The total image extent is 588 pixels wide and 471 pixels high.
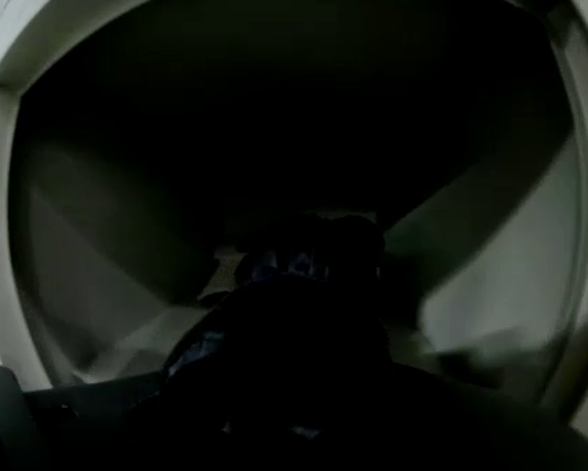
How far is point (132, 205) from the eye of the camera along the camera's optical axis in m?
0.202

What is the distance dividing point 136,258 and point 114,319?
73mm

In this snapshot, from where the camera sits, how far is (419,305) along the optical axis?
20.5 cm

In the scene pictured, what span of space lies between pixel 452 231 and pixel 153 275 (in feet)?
1.089

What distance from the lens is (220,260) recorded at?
336mm

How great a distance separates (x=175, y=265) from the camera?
0.884 feet

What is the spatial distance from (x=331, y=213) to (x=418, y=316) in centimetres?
25.0

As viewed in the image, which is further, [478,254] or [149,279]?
[149,279]

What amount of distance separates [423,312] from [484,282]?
0.097m

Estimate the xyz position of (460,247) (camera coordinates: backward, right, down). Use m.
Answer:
(-0.145, 0.138, 0.008)

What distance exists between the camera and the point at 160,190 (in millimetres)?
247

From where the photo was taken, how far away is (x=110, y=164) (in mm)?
171

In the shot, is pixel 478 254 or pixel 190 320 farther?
pixel 190 320

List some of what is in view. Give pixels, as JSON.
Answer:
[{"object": "dark umbrella", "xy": [290, 269]}]

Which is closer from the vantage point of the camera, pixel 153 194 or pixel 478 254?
pixel 478 254

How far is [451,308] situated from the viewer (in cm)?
15.0

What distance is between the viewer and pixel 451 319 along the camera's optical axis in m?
0.147

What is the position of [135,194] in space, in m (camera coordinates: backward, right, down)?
(-0.207, -0.184, -0.051)
